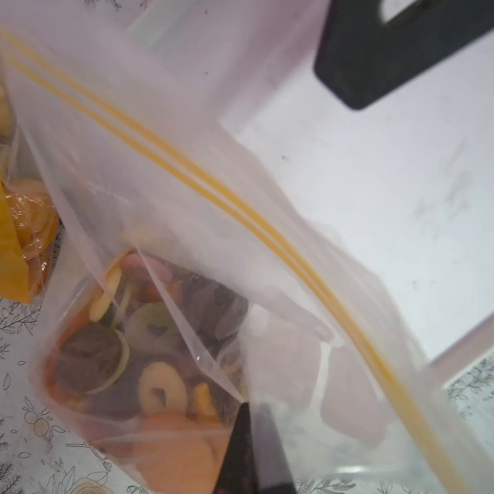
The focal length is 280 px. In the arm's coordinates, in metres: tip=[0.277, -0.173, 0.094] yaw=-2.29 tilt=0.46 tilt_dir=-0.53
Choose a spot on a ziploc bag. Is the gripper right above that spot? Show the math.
Ziploc bag: pixel (232, 318)
Going straight down, the gripper lands at: (269, 340)
Error right in the picture: about -0.022 m
Error up in the picture: about 0.014 m
Picture right, in the arm's axes = (cos(yaw), sin(yaw)) = (cos(-2.29), sin(-2.29)) = (-0.659, -0.752)
Picture up, in the arm's axes = (-sin(yaw), cos(yaw)) = (0.752, -0.659)
Move = error right * picture right + error up * picture up = -0.022 * (-0.659, -0.752) + 0.014 * (0.752, -0.659) = (0.025, 0.007) m
Target = tip + move = (0.277, -0.173) + (0.025, 0.007) = (0.302, -0.166) m
Distance to move = sqrt(0.025^2 + 0.007^2) = 0.026 m
Lined up (within 0.02 m)? 0.026 >= 0.02, so no
